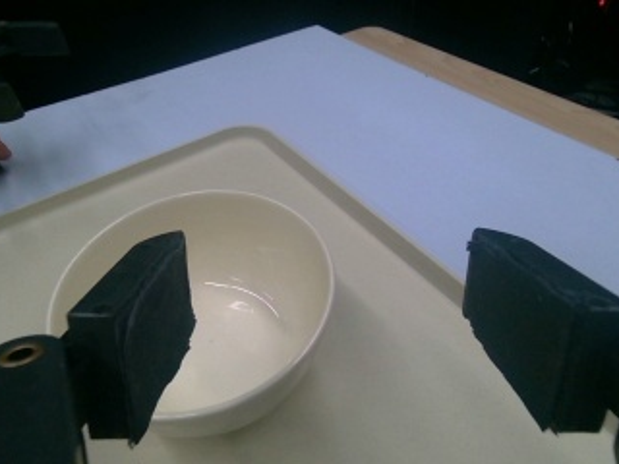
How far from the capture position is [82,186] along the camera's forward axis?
31.5cm

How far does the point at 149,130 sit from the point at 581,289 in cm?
39.0

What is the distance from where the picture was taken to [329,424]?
7.78 inches

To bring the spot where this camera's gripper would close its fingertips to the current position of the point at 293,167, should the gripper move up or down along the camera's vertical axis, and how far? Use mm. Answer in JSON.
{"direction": "up", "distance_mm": 58}

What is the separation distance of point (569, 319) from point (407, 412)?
0.152 metres

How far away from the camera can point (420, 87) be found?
438 mm

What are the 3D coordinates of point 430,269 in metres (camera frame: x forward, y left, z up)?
(0.252, -0.071, -0.022)

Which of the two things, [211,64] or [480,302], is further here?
[211,64]

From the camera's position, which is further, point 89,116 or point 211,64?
point 211,64

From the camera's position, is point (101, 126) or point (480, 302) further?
point (101, 126)

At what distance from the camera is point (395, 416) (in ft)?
0.655

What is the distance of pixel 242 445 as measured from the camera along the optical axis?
19.1 cm

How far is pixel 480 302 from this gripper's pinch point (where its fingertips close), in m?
0.039

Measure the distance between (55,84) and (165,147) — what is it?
58.7 cm

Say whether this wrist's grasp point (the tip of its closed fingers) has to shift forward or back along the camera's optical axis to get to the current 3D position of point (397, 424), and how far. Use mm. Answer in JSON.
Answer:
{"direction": "forward", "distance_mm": 85}

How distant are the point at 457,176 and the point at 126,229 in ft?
0.802

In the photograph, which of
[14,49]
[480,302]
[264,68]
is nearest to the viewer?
[480,302]

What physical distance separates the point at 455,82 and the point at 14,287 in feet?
1.528

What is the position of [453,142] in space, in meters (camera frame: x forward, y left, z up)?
(0.366, -0.123, 0.077)

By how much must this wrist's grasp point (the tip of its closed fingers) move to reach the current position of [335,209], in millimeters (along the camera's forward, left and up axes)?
(190, -14, 22)

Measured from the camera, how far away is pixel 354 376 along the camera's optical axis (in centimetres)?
21.4

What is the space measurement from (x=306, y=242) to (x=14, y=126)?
1.198ft

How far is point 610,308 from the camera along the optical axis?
2.59 inches

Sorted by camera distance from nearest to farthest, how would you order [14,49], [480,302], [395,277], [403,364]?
[480,302] < [403,364] < [395,277] < [14,49]

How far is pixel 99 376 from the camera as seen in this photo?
6.5cm

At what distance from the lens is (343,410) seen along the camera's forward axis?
0.202 metres

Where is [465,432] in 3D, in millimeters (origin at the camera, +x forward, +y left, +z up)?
(194, -71, -92)
